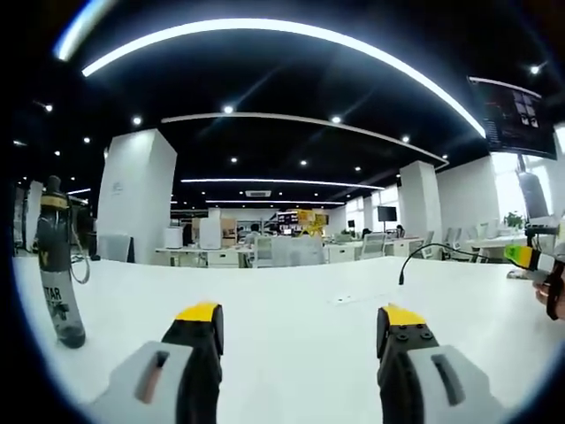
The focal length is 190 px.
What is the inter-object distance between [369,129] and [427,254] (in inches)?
101.25

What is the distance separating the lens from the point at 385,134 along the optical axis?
2996 millimetres

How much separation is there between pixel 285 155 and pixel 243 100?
1918 millimetres

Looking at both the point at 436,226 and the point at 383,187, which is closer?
the point at 436,226

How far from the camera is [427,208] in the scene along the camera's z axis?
3137 mm

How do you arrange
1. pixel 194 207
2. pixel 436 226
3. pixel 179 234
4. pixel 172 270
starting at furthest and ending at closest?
1. pixel 194 207
2. pixel 436 226
3. pixel 179 234
4. pixel 172 270

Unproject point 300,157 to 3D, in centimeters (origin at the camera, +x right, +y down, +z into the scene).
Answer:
(40.4, -128.9, 424.3)

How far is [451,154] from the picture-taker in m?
3.005

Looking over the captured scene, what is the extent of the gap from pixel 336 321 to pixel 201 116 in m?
2.875

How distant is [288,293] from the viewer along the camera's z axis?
0.541m

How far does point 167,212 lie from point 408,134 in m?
4.727

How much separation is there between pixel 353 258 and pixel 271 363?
97.12 inches

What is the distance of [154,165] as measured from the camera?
2240 millimetres

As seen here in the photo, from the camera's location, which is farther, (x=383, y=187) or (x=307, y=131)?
(x=383, y=187)

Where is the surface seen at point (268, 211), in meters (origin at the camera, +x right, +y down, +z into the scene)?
(-0.427, -0.027, 5.641)

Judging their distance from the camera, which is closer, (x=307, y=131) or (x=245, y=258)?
(x=245, y=258)

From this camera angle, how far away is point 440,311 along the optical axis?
0.801 ft

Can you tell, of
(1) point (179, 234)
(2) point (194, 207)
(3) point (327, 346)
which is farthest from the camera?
(2) point (194, 207)

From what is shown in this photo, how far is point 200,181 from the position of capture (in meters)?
4.936

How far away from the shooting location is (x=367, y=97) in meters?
2.160

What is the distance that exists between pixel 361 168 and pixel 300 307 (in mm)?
4917

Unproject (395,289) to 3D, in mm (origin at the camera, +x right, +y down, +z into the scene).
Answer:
(338, 232, 452)

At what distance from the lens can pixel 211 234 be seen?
220.8cm
